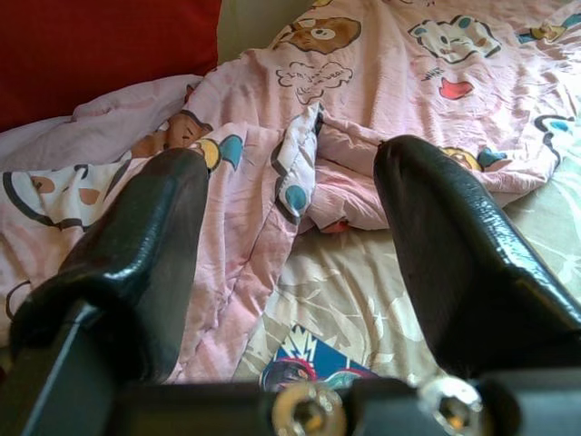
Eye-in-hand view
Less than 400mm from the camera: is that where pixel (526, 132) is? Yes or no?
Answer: no
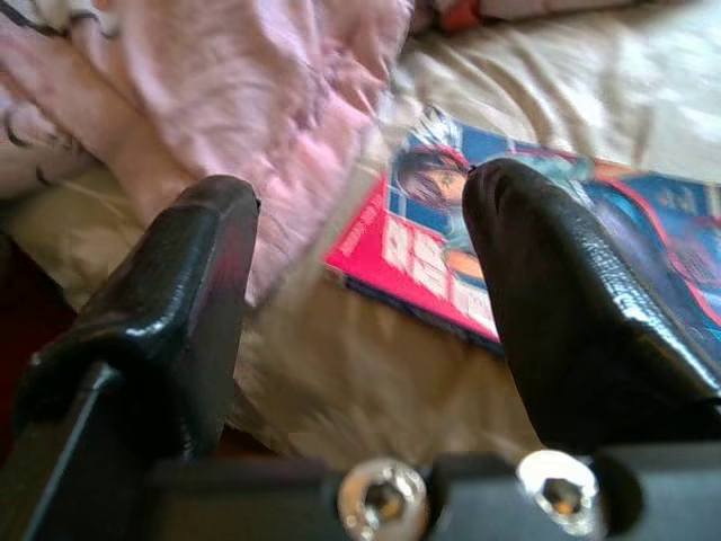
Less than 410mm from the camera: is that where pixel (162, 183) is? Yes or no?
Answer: yes
